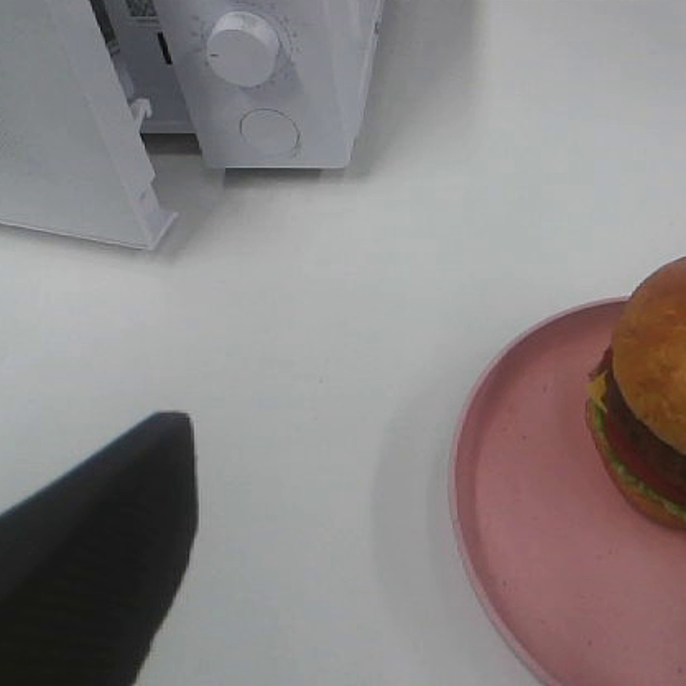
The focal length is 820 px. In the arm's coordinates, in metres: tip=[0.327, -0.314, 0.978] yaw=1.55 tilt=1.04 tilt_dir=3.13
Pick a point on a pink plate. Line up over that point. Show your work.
Pink plate: pixel (602, 596)
Where the gripper would land: below the image
Offset right in the image ≈ 0.053 m
Offset up in the image ≈ 0.059 m
Image right, in the arm's axes = (cos(yaw), sin(yaw)) = (cos(1.55), sin(1.55)) = (0.021, 1.000)
Image up, in the arm's axes = (-sin(yaw), cos(yaw)) = (-1.000, 0.021)
Move = offset right × image right + offset up × image up = 0.053 × (0.021, 1.000) + 0.059 × (-1.000, 0.021) = (-0.058, 0.054) m
Goal = tip + move = (0.327, -0.314) + (-0.058, 0.054) = (0.269, -0.260) m
Length of the move = √((-0.058)² + 0.054²) = 0.079 m
Already lined up (within 0.02 m)? 0.079 ≥ 0.02, so no
